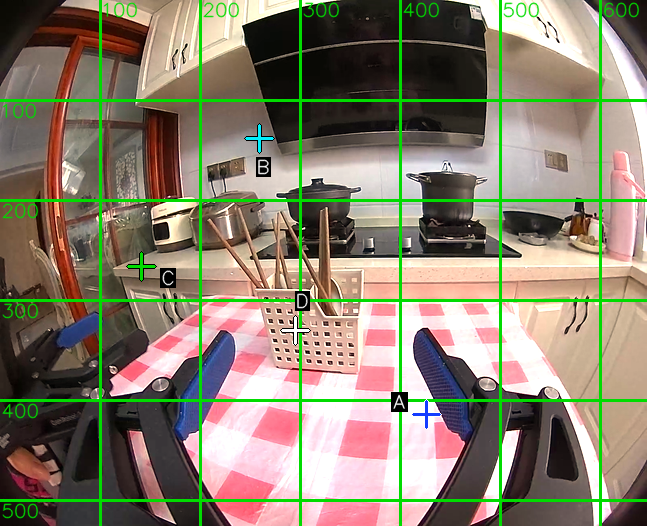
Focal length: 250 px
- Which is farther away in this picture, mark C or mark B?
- Mark B.
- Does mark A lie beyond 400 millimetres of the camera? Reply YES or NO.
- NO.
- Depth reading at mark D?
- Roughly 356 millimetres.
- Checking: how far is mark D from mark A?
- Roughly 222 millimetres.
